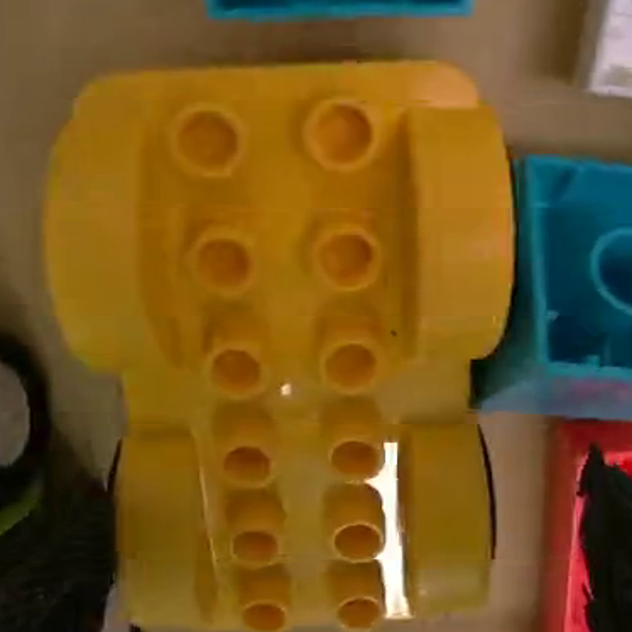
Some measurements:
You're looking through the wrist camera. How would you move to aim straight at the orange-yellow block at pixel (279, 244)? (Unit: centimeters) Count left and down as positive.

[0.9, -3.8]

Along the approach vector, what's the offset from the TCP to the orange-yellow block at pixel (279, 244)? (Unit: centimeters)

0.9

